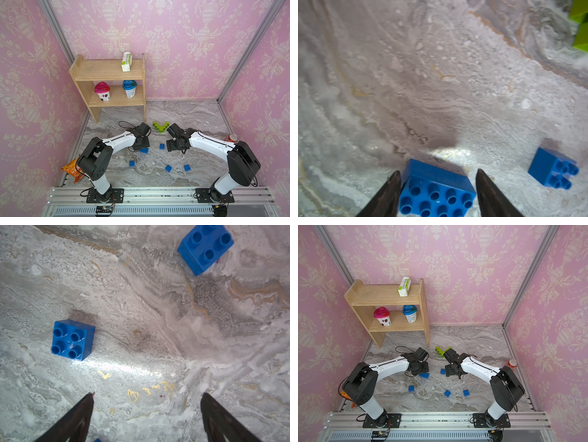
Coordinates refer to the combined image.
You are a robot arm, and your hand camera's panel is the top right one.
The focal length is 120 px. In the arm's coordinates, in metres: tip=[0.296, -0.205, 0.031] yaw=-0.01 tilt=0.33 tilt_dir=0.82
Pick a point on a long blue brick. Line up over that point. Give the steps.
Long blue brick: at (436, 189)
Spot straight below the gripper: (434, 159)
Error right in the image ≈ -0.004 m
Error up in the image ≈ -0.008 m
Image right, in the arm's axes = (cos(yaw), sin(yaw)) = (cos(-0.01), sin(-0.01)) = (1.000, -0.010)
Image up, in the arm's axes = (-sin(yaw), cos(yaw)) = (0.010, 1.000)
Move = error right × image right + error up × image up = -0.004 × (1.000, -0.010) + (-0.008) × (0.010, 1.000) = (-0.004, -0.008) m
New position = tip + move = (0.296, -0.205) + (-0.004, -0.008) = (0.292, -0.213) m
Length of the move = √((-0.004)² + (-0.008)²) = 0.009 m
Lined up before moving (within 0.02 m)? 0.009 < 0.02, so yes
